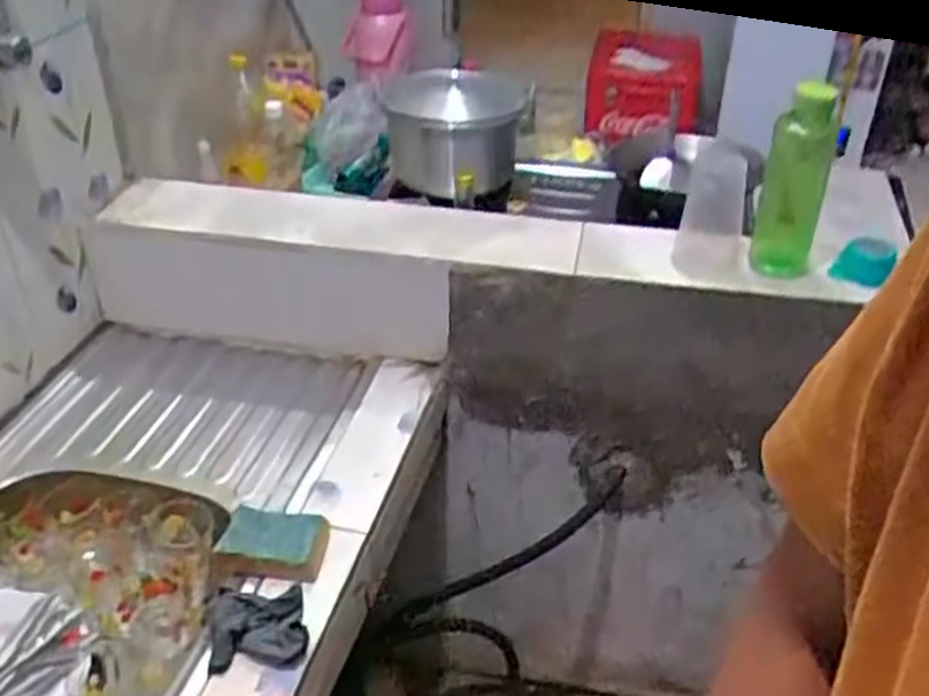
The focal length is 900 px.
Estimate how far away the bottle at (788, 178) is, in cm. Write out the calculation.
Endpoints: (818, 79), (771, 277)
Real span ≈ 24.5 cm
Span in the image = √((818 - 771)² + (277 - 79)²) = 204 px
Distance = focal length · real span / span in the image = 900 · 24.5 / 204 = 108.1 cm
